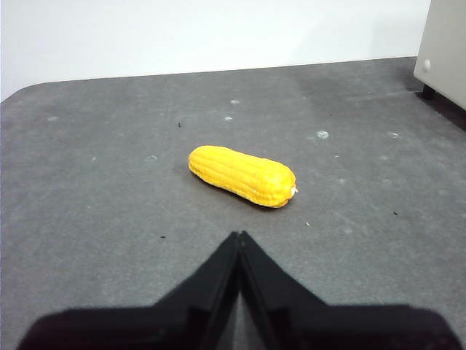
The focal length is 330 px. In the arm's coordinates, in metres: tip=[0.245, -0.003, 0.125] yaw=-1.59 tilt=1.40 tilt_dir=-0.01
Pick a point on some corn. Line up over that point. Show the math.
Corn: pixel (243, 175)
Spot straight below the gripper: below the picture
Gap right in the picture ≈ 0.001 m
Gap up in the picture ≈ 0.183 m
Picture right, in the arm's axes = (cos(yaw), sin(yaw)) = (cos(-1.59), sin(-1.59)) = (-0.019, -1.000)
Picture up, in the arm's axes = (-sin(yaw), cos(yaw)) = (1.000, -0.019)
Move = gap right × picture right + gap up × picture up = 0.001 × (-0.019, -1.000) + 0.183 × (1.000, -0.019) = (0.183, -0.004) m
Target = tip + move = (0.245, -0.003) + (0.183, -0.004) = (0.428, -0.007) m
Distance to move = √(0.183² + (-0.004)²) = 0.183 m
Already lined up (within 0.02 m)? 0.183 ≥ 0.02, so no
